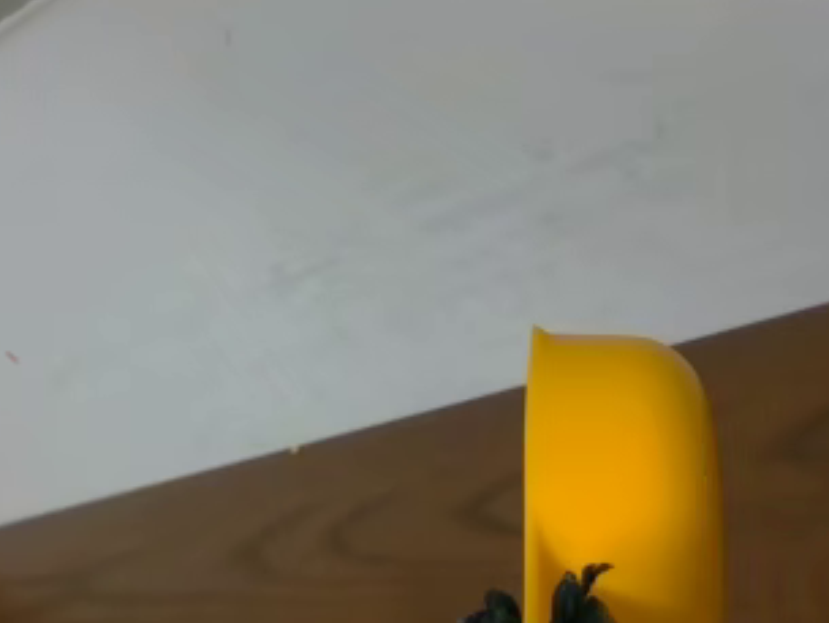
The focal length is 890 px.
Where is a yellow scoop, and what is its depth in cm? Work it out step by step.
Pixel: (623, 491)
Opposite edges: (525, 511), (721, 511)
Size in pixels = 721 − 525 = 196 px
Actual size ≈ 2.6 cm
Distance from the camera = focal length × actual size / size in pixels = 890 × 2.6 / 196 = 11.8 cm
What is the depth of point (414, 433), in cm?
64.1
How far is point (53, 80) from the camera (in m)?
0.520
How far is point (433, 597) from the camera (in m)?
0.516
